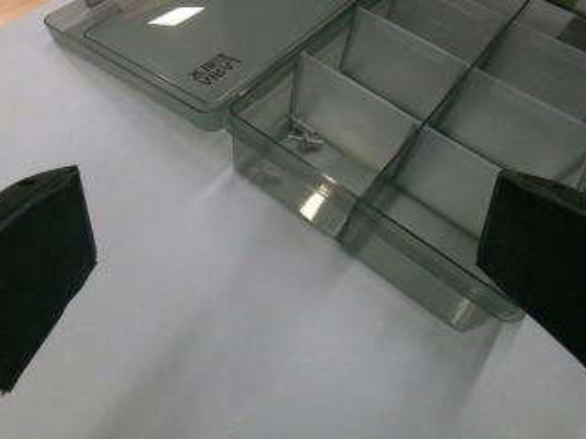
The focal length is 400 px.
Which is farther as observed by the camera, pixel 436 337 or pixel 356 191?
pixel 356 191

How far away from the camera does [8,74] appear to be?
205 millimetres

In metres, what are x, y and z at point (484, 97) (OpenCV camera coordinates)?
(0.090, -0.058, 0.195)

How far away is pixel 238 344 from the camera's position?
6.09 inches

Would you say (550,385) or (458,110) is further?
(458,110)

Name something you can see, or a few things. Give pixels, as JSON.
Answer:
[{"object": "box", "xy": [444, 119]}]

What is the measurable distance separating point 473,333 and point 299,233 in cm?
8.4

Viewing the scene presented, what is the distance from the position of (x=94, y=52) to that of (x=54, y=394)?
0.171 m

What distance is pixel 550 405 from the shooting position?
0.526ft

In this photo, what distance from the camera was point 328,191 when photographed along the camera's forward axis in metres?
0.150

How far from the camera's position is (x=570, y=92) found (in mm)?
217

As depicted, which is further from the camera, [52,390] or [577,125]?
[577,125]

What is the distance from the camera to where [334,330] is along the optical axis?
16.3cm

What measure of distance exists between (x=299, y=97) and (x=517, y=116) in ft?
0.335

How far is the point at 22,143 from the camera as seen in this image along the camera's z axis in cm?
18.6

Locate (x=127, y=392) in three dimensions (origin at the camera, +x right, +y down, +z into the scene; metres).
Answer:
(-0.061, 0.063, 0.141)

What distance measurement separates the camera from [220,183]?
0.622 ft
